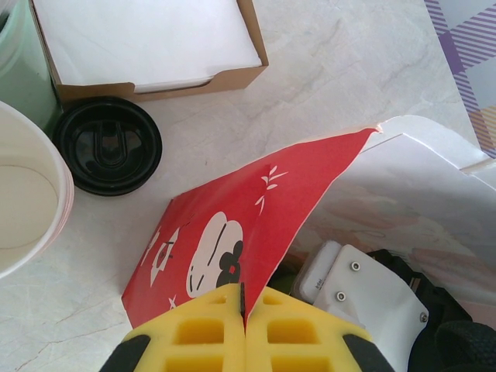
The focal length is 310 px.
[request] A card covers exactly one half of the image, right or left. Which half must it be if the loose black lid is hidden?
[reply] left
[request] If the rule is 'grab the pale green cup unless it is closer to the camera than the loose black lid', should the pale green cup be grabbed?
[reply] no
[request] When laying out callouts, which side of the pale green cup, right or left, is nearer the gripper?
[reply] right
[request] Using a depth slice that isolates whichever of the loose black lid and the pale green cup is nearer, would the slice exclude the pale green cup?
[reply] no
